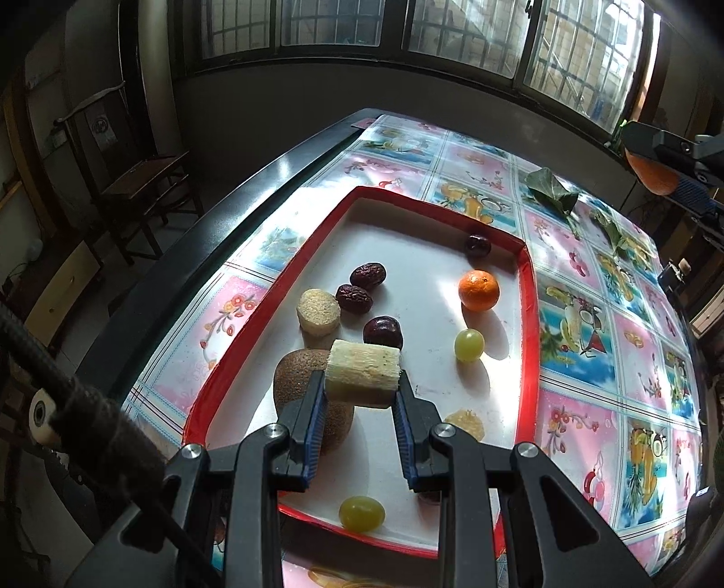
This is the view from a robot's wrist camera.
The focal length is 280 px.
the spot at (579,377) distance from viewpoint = 0.20 metres.
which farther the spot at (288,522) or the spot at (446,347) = The spot at (446,347).
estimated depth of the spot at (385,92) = 0.98 metres.
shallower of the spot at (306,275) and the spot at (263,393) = The spot at (263,393).
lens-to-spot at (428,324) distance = 0.22 metres.
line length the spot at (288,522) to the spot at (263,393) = 0.09 metres.
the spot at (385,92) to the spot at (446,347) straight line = 1.27 metres.
